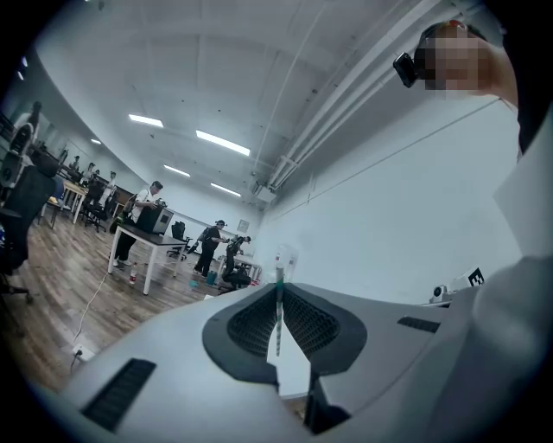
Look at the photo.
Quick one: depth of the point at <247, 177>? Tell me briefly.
About 14.5 feet from the camera.
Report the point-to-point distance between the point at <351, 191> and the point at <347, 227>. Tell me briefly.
Roughly 1.3 feet.
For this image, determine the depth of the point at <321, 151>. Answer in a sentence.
It's about 7.6 feet away.
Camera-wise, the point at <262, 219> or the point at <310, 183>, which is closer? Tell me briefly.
Should be the point at <310, 183>.
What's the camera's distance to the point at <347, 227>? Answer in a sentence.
I'd estimate 3.7 feet.
